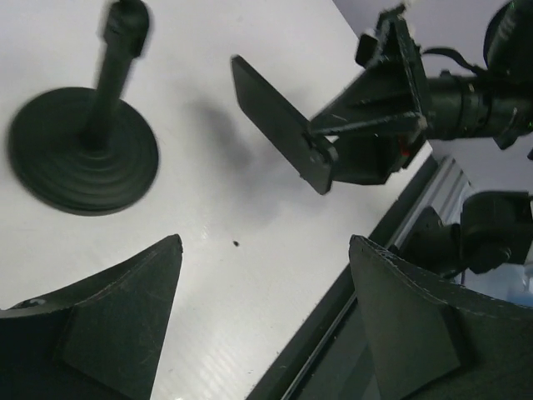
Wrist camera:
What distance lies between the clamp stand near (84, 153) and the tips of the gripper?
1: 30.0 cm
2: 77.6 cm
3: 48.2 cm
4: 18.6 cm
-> 4
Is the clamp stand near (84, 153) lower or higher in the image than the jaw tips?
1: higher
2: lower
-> 1
